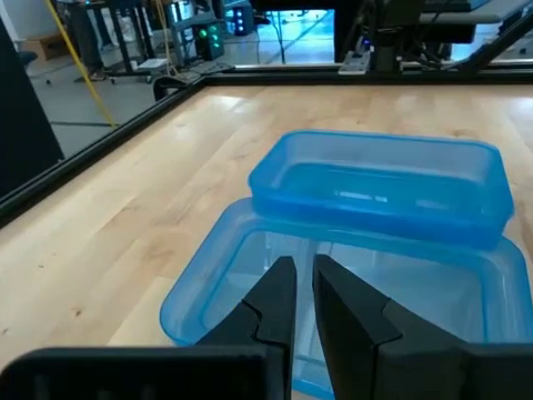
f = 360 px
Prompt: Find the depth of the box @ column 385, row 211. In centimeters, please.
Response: 28.6 centimeters

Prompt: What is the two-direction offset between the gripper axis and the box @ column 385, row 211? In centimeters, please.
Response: Right by 8.4 centimeters, down by 4.8 centimeters

